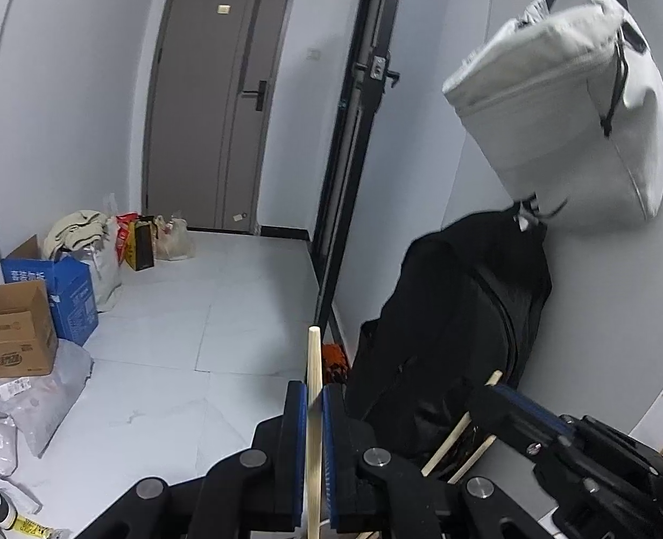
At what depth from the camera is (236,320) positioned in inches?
52.04

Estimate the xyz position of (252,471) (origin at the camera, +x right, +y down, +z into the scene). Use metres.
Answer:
(-0.018, 0.047, 0.066)

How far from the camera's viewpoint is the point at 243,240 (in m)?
2.158

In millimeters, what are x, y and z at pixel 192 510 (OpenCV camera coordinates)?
(-30, 52, 54)

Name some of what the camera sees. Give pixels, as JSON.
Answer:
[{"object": "chopstick", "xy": [313, 430]}]

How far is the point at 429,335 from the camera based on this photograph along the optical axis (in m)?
0.386

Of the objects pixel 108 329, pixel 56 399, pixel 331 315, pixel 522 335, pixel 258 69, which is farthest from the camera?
pixel 258 69

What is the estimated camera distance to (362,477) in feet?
0.217

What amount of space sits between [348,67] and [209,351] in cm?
171.4

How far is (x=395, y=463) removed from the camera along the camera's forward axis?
0.223 feet

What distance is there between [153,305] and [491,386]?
4.682ft

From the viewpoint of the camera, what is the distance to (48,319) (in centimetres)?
70.3

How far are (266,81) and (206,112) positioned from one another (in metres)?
0.426

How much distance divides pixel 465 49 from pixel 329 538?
2.701ft

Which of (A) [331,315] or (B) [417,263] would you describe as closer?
(B) [417,263]

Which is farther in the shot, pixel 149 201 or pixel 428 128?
pixel 149 201

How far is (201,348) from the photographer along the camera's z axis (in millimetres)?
1109

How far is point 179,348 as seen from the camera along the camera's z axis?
1.074 metres
